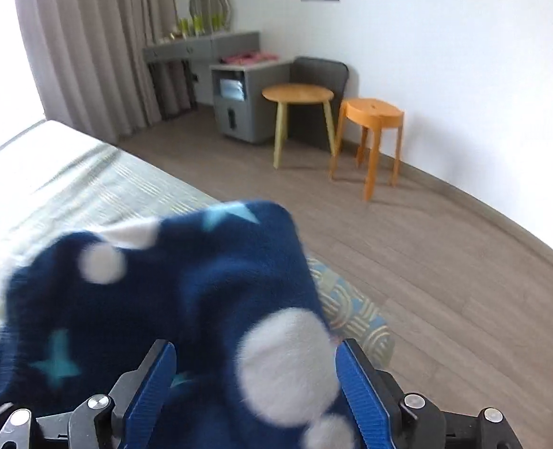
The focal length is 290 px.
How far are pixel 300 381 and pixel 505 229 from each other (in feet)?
5.52

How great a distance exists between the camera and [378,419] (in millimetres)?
66

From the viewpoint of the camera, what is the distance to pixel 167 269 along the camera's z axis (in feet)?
0.53

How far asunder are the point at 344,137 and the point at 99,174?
1.55 meters

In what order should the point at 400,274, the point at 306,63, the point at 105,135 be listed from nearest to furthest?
the point at 400,274 < the point at 306,63 < the point at 105,135

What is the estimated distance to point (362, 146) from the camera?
67.47 inches

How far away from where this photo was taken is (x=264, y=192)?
145.5 centimetres

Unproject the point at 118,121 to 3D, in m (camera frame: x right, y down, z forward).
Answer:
(-1.298, -0.922, 2.133)

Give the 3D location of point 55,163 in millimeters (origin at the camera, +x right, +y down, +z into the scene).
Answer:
(-614, -200, 652)

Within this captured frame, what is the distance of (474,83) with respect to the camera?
3.595 feet

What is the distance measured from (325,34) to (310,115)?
558 millimetres

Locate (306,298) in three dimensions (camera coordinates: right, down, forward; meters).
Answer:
(0.016, 0.038, 0.149)

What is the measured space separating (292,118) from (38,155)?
1.54 meters

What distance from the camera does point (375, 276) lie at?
102.1 cm

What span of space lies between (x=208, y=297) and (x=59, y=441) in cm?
11.2

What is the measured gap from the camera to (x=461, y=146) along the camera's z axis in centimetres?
131.2

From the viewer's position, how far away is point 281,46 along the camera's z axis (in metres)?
1.73

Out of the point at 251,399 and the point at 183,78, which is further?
the point at 183,78

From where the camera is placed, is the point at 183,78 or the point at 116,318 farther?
the point at 183,78

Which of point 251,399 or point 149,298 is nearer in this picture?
point 251,399

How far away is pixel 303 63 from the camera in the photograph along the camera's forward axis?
1.68 meters

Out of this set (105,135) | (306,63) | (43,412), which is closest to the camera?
(43,412)

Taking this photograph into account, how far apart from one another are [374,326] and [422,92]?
151.2 centimetres
